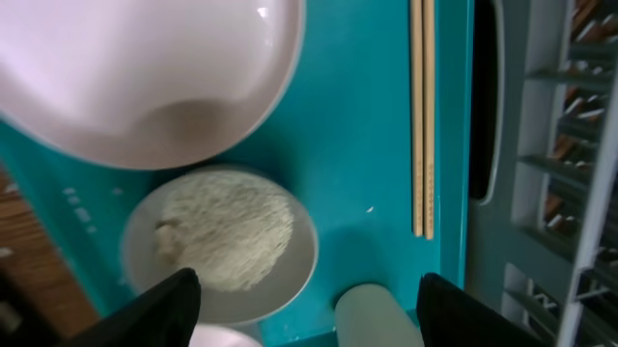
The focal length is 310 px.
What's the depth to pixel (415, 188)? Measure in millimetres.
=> Approximately 252 mm.
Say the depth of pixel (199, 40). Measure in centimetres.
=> Approximately 18.8 cm.
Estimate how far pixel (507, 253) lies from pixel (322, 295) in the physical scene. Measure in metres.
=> Approximately 0.156 m.
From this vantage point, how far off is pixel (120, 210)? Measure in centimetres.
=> Approximately 22.6 cm.
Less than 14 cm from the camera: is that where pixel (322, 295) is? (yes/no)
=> No.
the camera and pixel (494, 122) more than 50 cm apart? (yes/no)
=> No.
